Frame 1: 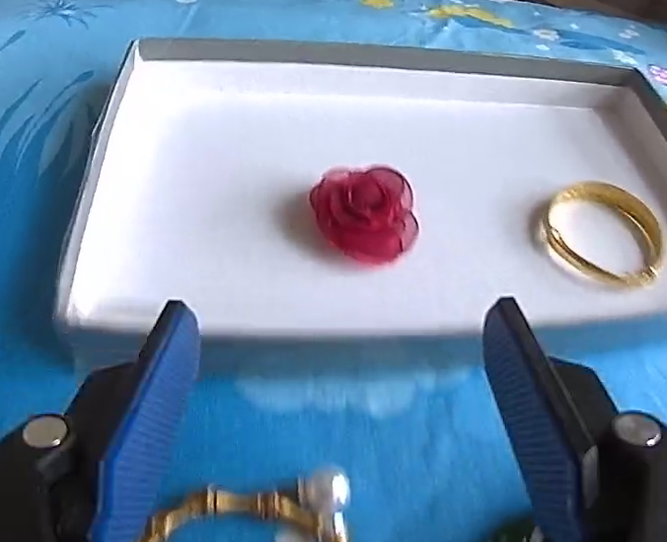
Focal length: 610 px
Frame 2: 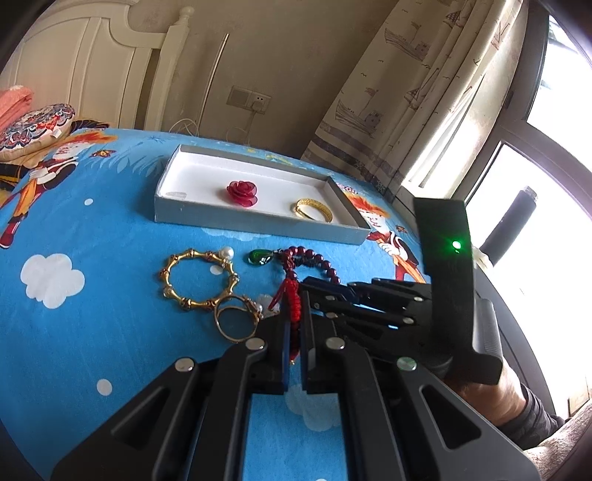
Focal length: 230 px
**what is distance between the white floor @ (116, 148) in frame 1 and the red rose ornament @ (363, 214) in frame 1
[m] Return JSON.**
{"estimate_m": 0.113}

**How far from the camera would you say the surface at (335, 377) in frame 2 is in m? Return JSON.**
{"estimate_m": 0.065}

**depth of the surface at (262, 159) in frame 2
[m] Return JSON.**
{"estimate_m": 0.385}

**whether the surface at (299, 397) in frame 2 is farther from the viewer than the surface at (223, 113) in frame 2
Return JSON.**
{"estimate": false}

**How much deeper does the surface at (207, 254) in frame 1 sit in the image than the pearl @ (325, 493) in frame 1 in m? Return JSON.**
{"estimate_m": 0.062}

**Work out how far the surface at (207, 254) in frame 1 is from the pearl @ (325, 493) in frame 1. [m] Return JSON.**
{"estimate_m": 0.108}

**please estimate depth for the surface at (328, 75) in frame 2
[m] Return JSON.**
{"estimate_m": 0.818}

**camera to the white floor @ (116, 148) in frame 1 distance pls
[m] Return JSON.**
{"estimate_m": 0.253}

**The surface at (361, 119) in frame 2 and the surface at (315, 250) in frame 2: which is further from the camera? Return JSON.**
{"estimate": "surface at (361, 119) in frame 2"}

